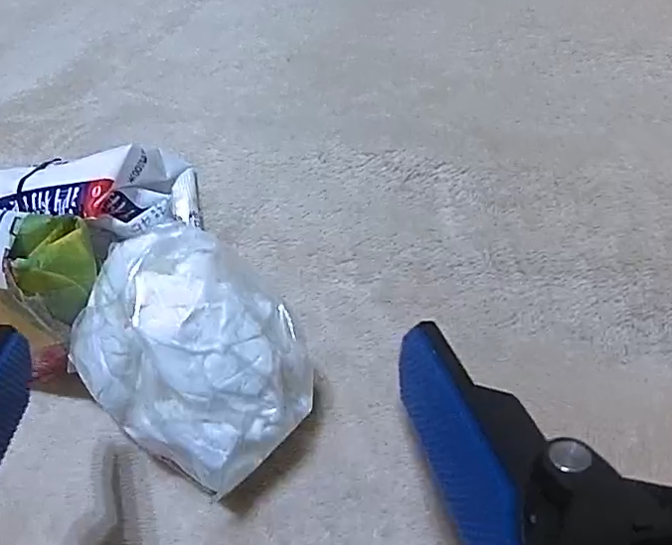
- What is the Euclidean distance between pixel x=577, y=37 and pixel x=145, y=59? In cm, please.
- approximately 16.9 cm
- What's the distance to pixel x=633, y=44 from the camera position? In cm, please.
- approximately 17.6 cm
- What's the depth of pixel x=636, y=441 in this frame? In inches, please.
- approximately 4.7 in
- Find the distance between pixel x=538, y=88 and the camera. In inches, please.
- approximately 6.9 in
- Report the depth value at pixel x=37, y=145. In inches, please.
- approximately 8.3 in
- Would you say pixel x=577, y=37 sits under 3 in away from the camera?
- no
